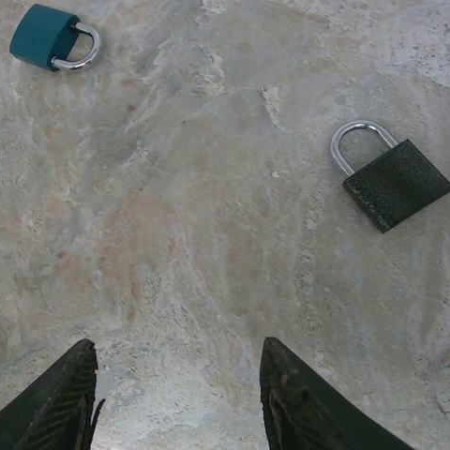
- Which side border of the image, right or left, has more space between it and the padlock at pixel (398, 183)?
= left
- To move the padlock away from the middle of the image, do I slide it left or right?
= right
